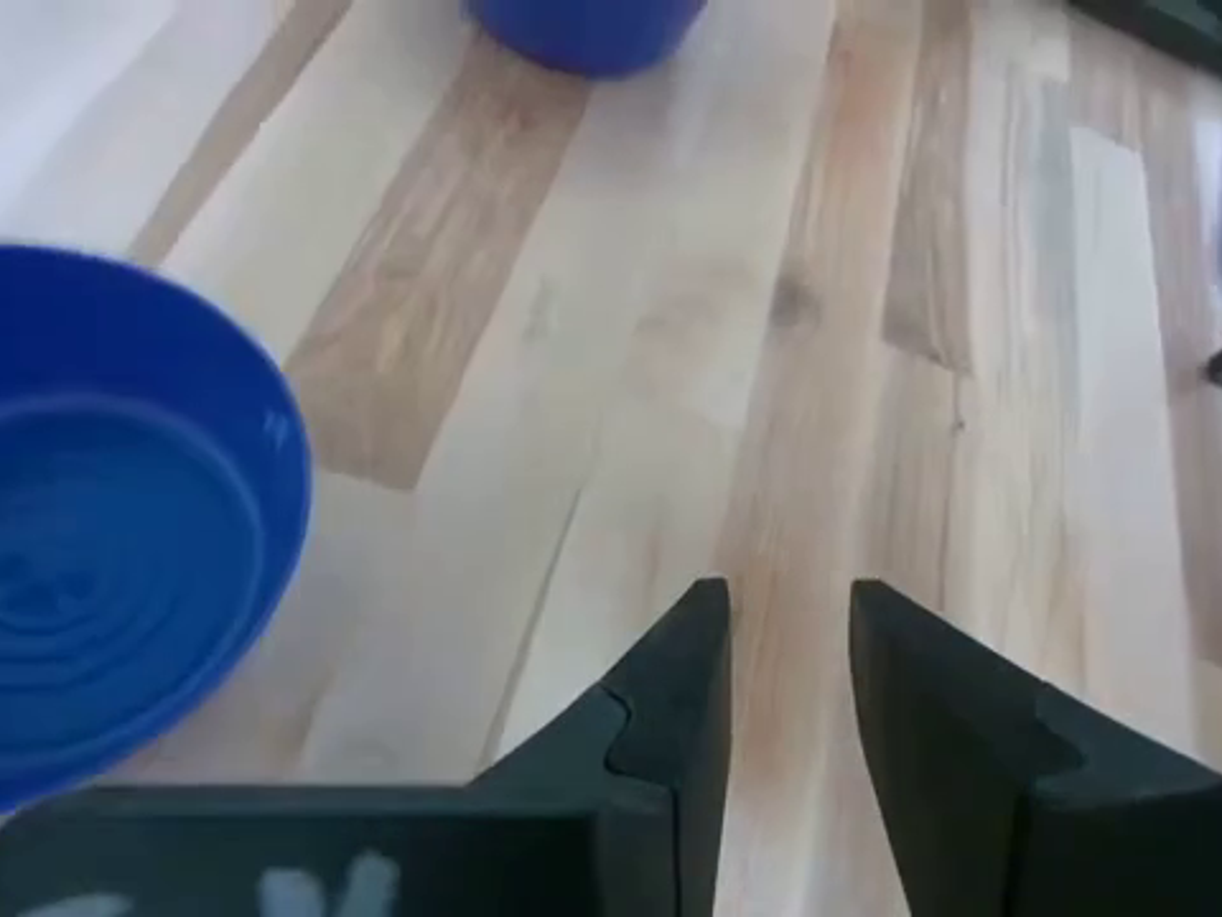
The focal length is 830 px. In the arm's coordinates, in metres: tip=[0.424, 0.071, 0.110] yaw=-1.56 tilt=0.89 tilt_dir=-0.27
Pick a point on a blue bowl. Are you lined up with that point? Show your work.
Blue bowl: at (105, 467)
Going straight down, the gripper lands at: (598, 741)
Gap right in the image ≈ -0.127 m
Gap up in the image ≈ 0.056 m
Image right, in the arm's axes = (cos(yaw), sin(yaw)) = (cos(-1.56), sin(-1.56)) = (0.011, -1.000)
Image up, in the arm's axes = (-sin(yaw), cos(yaw)) = (1.000, 0.011)
Move = gap right * image right + gap up * image up = -0.127 * (0.011, -1.000) + 0.056 * (1.000, 0.011) = (0.055, 0.128) m
Target = tip + move = (0.424, 0.071) + (0.055, 0.128) = (0.479, 0.199) m
Length of the move = sqrt(0.055^2 + 0.128^2) = 0.139 m
Lined up (within 0.02 m)? 0.139 >= 0.02, so no
